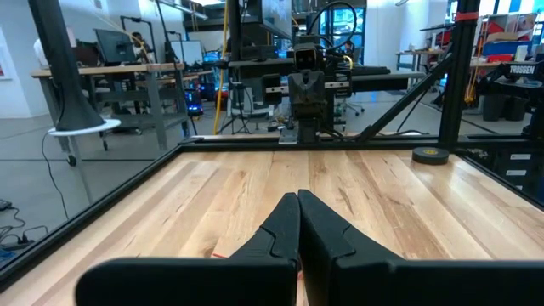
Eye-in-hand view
How much distance separates the camera from the spot at 62,206?
The spot at 62,206 is at a depth of 2.06 metres.

The spot at 120,219 is less than 0.7 metres from camera, true? Write 1 for yes and 0 for no.
1

How far into the scene is the spot at 39,162, counting from the camera?
The camera sees the spot at 39,162 at a depth of 2.97 metres.

Compute the depth of the spot at 80,183 in camera coordinates.
Judging by eye, the spot at 80,183 is 2.43 metres from the camera.

